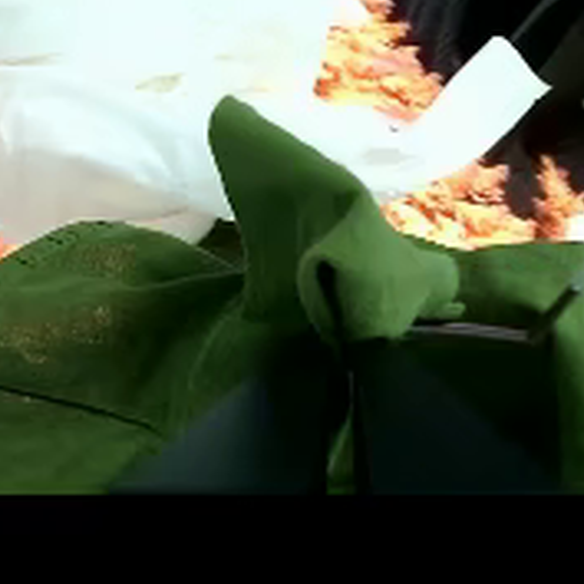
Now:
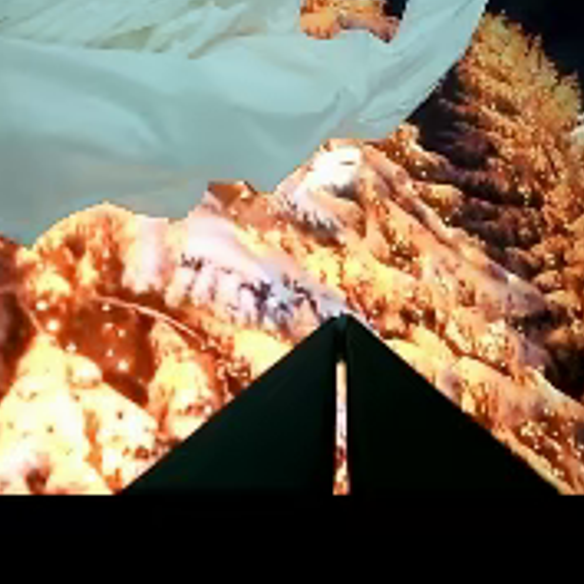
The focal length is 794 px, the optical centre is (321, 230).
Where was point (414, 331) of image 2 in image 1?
hidden
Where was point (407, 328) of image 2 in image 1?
hidden
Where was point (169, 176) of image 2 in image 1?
[179, 210]
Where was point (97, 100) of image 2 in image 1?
[123, 133]
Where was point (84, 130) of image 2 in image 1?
[108, 157]
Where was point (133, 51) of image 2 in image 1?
[160, 94]
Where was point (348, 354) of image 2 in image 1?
on the gripper
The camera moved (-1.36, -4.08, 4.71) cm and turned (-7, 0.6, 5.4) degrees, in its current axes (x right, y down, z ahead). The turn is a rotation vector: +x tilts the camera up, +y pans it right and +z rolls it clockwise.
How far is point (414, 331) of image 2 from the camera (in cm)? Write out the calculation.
In image 1: hidden, so can't triangulate
Depth by eye ~ 63.5 cm
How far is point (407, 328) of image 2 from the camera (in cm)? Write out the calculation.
In image 1: hidden, so can't triangulate
Depth by eye ~ 63.4 cm
